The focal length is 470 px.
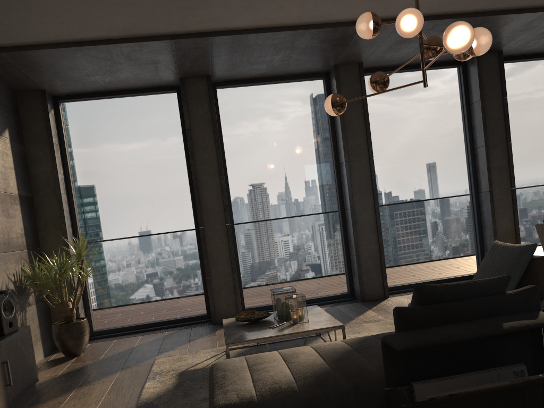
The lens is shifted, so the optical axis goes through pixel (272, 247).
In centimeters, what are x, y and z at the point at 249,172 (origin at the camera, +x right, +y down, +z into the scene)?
(-29, -96, 607)

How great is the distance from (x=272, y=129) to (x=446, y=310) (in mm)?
4268

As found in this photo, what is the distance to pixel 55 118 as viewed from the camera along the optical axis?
5652 mm

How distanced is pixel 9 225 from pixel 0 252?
0.41m

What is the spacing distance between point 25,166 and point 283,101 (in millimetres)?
3212

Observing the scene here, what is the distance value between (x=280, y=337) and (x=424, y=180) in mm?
3800

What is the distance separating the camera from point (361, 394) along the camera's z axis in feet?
7.63

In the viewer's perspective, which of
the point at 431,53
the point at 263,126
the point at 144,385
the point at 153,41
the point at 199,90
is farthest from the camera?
the point at 263,126

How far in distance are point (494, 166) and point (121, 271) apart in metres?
5.06

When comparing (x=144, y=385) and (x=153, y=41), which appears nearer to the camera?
(x=144, y=385)

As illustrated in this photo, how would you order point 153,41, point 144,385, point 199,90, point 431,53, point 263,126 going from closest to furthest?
point 144,385 → point 431,53 → point 153,41 → point 199,90 → point 263,126

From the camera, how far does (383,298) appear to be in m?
6.09

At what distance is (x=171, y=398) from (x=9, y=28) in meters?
3.31

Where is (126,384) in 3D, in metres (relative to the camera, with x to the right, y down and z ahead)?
(-1.20, 1.14, 3.87)

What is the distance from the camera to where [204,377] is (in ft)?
12.2

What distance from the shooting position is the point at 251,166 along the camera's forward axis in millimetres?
6066

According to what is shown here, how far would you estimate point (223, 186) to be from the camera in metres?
5.73

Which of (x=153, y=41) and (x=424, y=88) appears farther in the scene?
(x=424, y=88)

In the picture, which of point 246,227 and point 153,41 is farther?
point 246,227

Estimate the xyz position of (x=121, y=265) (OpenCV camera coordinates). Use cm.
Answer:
(-189, 24, 590)

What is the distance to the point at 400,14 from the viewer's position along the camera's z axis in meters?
3.21

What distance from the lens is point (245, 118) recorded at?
6.03 m

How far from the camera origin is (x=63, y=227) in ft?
18.1
